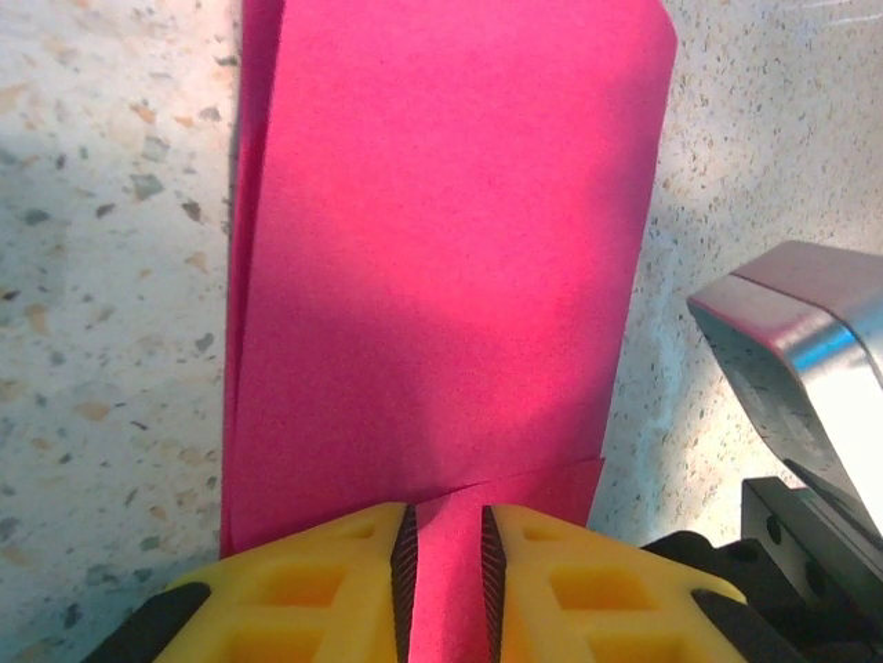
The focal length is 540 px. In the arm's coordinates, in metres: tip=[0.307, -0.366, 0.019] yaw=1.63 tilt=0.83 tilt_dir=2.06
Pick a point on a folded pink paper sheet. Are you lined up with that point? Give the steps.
Folded pink paper sheet: pixel (442, 249)
Going straight down, the gripper lands at: (421, 513)
Offset right in the image ~ 0.005 m
Offset up in the image ~ 0.048 m
Image right, in the arm's axes = (cos(yaw), sin(yaw)) = (cos(1.63), sin(1.63)) = (-0.059, 0.998)
Image up, in the arm's axes = (-sin(yaw), cos(yaw)) = (-0.998, -0.059)
Move = offset right * image right + offset up * image up = 0.005 * (-0.059, 0.998) + 0.048 * (-0.998, -0.059) = (-0.048, 0.002) m
Target = tip + move = (0.307, -0.366) + (-0.048, 0.002) = (0.259, -0.364) m
Distance to move = sqrt((-0.048)**2 + 0.002**2) = 0.048 m
Lined up (within 0.02 m)? 0.048 >= 0.02, so no
